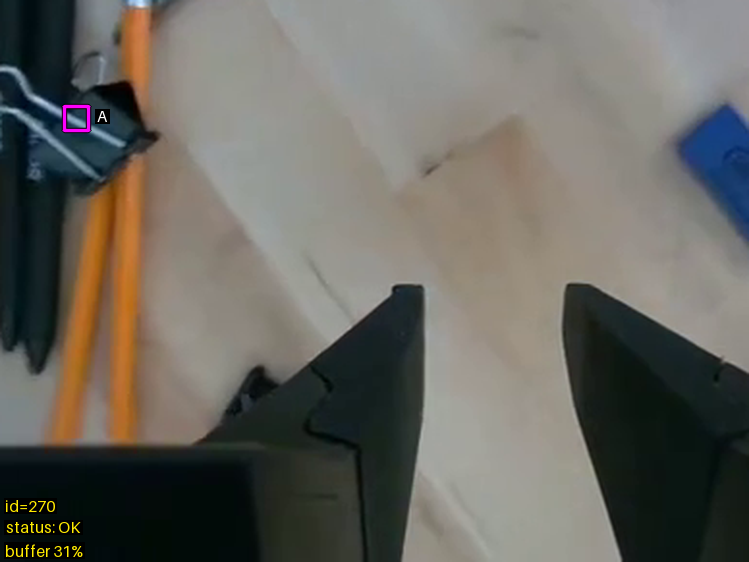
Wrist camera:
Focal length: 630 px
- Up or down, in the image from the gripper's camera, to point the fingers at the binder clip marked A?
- up
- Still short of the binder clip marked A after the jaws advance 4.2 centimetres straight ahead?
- yes
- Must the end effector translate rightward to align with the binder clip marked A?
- no
